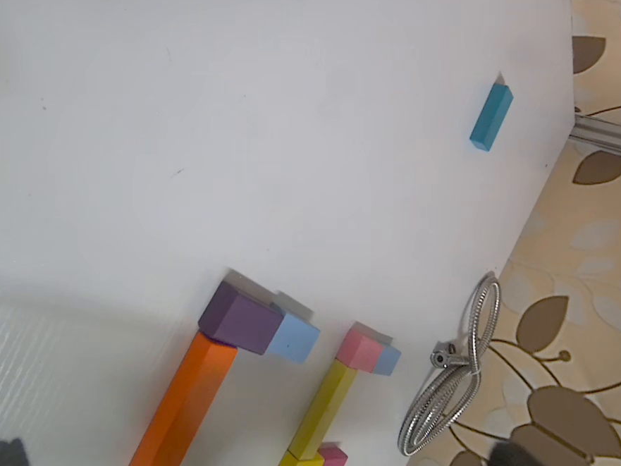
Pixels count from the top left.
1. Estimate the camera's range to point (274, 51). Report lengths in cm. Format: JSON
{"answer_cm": 24.4}
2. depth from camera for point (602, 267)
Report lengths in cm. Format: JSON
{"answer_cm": 84.6}
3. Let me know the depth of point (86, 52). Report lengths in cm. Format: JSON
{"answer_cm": 16.7}
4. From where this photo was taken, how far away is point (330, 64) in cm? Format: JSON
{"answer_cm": 28.4}
